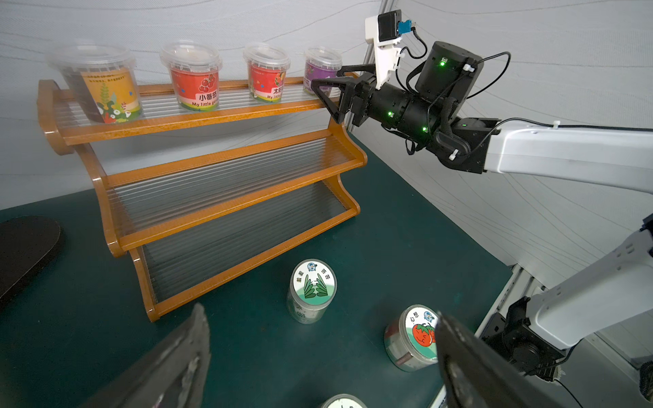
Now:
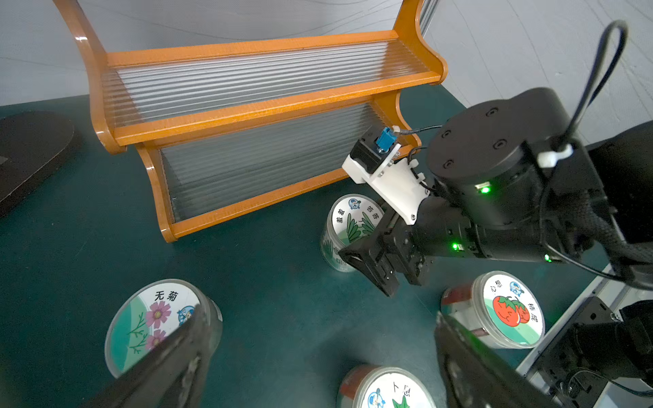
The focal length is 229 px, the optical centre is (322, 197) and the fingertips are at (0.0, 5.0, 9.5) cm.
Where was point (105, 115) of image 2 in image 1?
[114, 230]
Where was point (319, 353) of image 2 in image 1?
[287, 399]
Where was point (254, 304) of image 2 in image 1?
[230, 366]
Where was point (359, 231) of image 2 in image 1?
[313, 289]
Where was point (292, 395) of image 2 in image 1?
out of view
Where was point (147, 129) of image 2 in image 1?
[145, 235]
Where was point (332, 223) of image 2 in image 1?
[293, 283]
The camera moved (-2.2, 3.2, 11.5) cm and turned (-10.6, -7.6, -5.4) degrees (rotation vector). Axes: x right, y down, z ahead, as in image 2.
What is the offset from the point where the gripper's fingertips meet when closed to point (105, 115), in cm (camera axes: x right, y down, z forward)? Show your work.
Match in image 1: (114, 230)
Lens distortion: small
Without the rotation = (114, 230) rotated by (10.6, 7.6, 5.4) degrees = (164, 170)
Shift in x = 164 - 105 = 59 px
Pixels from centre = 164 - 322 = -158 px
Depth = (focal length · move right - pixels from centre · move ahead) / shift = (229 · (-2.2) - (-158) · 11.5) / 59 = (-503.8 - (-1817)) / 59 = 1313.2 / 59 = 22.3 cm
Right of the camera ≈ -21.2 cm
Down from the camera ≈ -7.5 cm
From the fingertips = (right, down, depth) - fingertips = (-21.2, -7.5, 22.3) - (0.0, 5.0, 9.5) = (-21.2, -12.5, 12.8) cm
Would closing now pinch that exact spot? no
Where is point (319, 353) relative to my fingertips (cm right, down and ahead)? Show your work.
Match in image 1: (287, 399)
Lens distortion: small, but non-square pixels can throw off triangulation
Estimated depth ≈ 29.9 cm
Right of the camera ≈ -0.4 cm
Down from the camera ≈ 19.1 cm
From the fingertips = (right, down, depth) - fingertips = (-0.4, 19.1, 29.9) - (0.0, 5.0, 9.5) = (-0.4, 14.1, 20.4) cm
Would closing now pinch that exact spot? no
